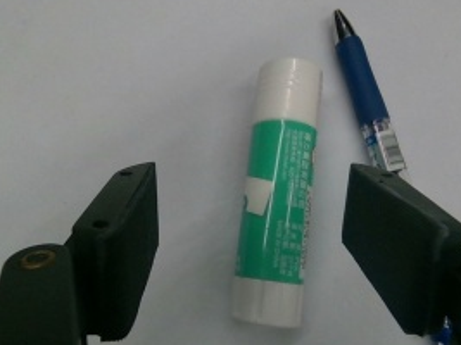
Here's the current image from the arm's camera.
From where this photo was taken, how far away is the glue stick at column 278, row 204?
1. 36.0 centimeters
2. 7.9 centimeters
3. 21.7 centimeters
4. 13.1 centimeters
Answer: 4
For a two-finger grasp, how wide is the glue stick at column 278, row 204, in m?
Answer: 0.024 meters
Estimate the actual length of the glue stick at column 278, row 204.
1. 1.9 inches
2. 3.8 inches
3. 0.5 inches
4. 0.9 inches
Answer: 2
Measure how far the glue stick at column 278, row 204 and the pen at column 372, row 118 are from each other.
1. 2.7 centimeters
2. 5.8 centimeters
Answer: 2
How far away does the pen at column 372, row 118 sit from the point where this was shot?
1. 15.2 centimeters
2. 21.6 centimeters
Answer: 1
